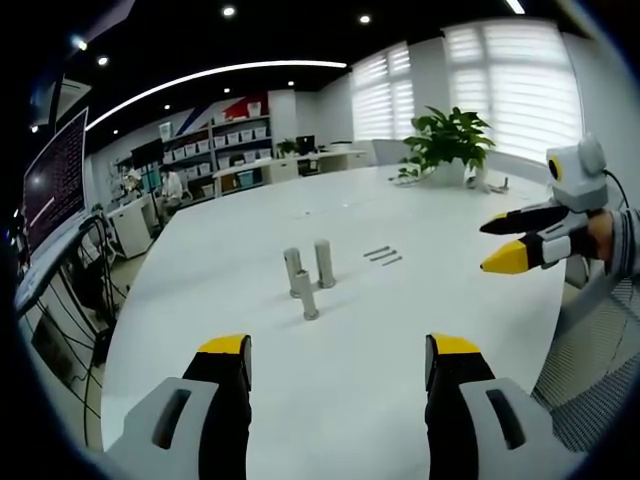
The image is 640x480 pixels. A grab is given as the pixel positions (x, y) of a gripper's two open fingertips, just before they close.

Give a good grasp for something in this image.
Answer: [[290, 297], [322, 291]]

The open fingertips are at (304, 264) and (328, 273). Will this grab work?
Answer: No

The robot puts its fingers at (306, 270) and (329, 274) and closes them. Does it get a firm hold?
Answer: No

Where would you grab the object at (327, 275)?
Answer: [[309, 264], [338, 261]]

